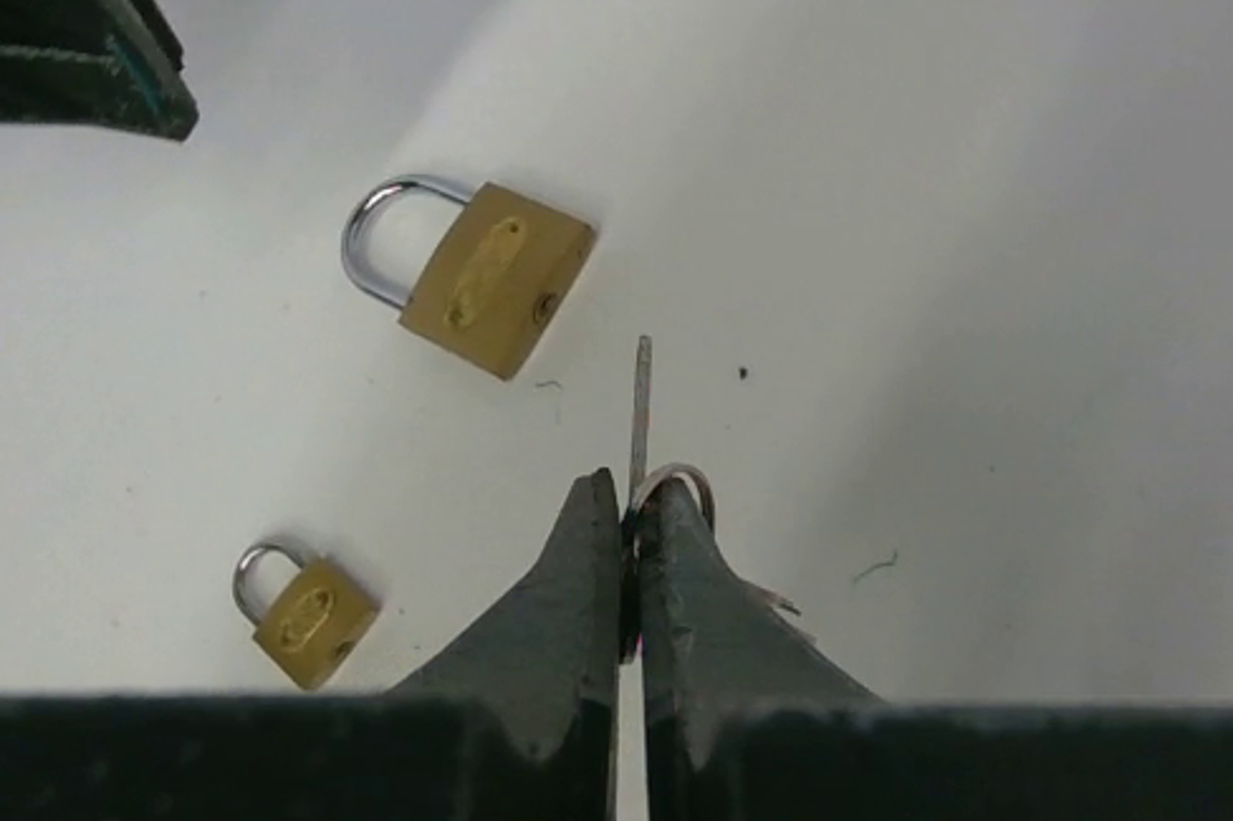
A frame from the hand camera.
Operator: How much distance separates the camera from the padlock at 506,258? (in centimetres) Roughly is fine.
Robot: approx. 41 cm
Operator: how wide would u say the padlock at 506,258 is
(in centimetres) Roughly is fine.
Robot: approx. 7 cm
